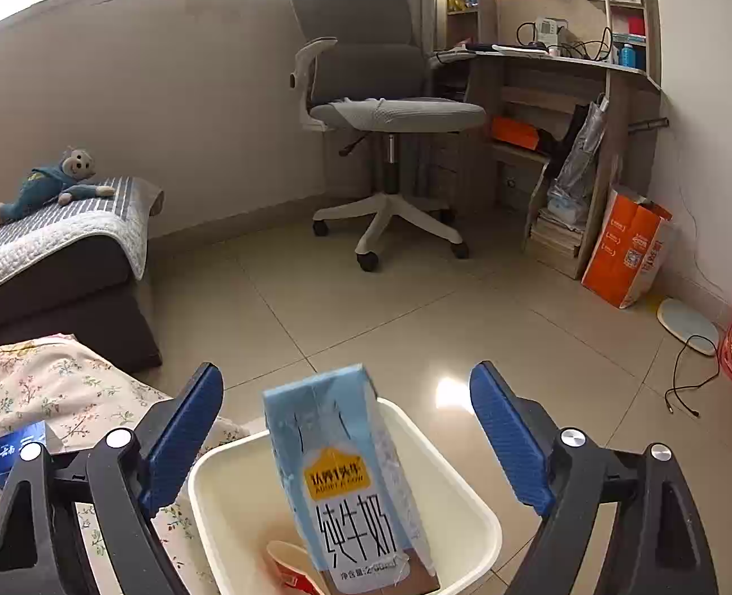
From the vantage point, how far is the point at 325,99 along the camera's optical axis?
101.3 centimetres

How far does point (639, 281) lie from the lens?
2.685 ft

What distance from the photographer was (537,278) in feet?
3.35

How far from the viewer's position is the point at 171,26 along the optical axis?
30.06 inches

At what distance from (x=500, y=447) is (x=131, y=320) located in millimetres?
741

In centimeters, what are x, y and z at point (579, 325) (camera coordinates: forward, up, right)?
(82.6, -8.4, 58.4)

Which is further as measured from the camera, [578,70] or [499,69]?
[499,69]

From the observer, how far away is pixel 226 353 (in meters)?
0.77

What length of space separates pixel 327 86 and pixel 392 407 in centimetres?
103.9

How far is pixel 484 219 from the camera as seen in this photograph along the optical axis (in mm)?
1411

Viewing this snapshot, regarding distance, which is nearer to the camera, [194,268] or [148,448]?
[148,448]

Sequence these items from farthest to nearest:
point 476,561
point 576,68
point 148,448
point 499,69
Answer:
point 499,69, point 576,68, point 476,561, point 148,448

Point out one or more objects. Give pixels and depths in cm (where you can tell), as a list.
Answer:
- milk carton (348, 489)
- white bin (467, 500): 25.1 cm
- floral-clothed table (66, 376): 33.7 cm

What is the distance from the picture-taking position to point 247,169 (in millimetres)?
1201

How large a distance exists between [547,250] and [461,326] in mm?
505

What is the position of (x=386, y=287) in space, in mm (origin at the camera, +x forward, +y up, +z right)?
(994, 29, 57)

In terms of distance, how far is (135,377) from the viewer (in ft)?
2.21

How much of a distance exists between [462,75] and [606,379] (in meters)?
1.20
